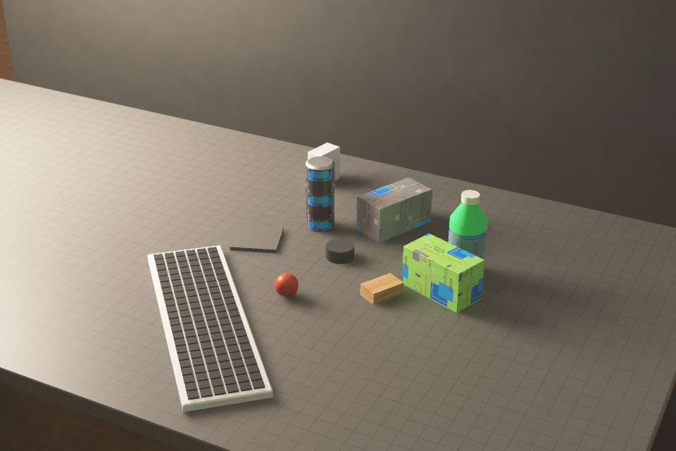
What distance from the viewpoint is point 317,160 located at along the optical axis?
6.268ft

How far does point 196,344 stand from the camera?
1608 millimetres

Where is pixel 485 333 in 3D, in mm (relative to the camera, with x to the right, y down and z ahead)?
(233, 171, 1668)

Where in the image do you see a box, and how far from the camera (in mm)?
(393, 209), 1907 mm

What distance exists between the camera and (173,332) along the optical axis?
1.63 m

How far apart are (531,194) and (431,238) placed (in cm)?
60.3

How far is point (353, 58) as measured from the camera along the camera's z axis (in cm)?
237.2

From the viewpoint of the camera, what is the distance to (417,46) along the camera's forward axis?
228.5cm

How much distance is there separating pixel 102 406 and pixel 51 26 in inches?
59.78

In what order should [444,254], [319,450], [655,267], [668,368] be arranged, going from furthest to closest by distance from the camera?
[655,267] > [444,254] > [668,368] > [319,450]

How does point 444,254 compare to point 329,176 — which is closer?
point 444,254

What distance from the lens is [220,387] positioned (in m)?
1.51

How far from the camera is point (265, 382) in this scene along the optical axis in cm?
153.0

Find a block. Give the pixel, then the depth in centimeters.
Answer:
[382,288], 174.2 centimeters

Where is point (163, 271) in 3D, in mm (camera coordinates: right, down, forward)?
(-298, 78, 1792)

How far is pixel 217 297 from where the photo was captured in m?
1.72

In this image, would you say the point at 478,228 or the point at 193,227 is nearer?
the point at 478,228

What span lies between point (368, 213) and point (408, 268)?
18.4 cm

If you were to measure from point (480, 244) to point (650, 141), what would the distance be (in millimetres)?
574
